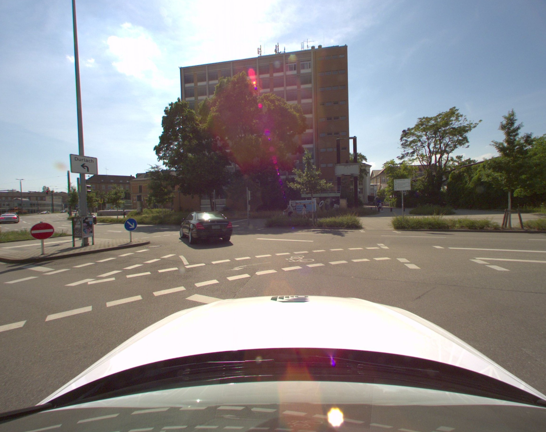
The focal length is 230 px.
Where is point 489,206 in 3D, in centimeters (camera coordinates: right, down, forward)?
(2597, -116, 2587)

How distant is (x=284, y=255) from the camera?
7.53 metres

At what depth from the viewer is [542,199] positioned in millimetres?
24265

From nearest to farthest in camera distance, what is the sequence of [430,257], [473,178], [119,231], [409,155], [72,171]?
[430,257], [72,171], [119,231], [473,178], [409,155]

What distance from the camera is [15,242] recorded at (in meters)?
13.5

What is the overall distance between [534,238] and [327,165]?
45.9 m

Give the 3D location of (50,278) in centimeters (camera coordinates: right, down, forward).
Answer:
(-531, 147, 588)

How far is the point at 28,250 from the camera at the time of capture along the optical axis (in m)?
9.71

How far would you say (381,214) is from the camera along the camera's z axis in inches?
988

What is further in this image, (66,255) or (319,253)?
(66,255)

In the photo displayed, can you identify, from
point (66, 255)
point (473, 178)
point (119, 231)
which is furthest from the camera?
point (473, 178)

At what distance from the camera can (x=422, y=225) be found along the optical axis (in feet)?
47.6

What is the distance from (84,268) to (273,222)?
1348cm

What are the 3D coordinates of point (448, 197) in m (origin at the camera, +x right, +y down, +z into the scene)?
(26.80, -2.80, 33.28)

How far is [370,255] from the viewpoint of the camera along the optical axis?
7.19 metres

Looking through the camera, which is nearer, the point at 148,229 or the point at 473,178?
the point at 148,229

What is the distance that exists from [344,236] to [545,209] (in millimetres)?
24523

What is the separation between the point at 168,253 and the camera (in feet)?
28.2

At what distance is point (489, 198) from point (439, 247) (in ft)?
88.0

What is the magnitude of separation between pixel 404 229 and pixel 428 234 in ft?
8.05

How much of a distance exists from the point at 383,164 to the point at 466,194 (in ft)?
71.2

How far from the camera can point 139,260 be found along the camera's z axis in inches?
296

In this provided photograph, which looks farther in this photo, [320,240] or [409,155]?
[409,155]
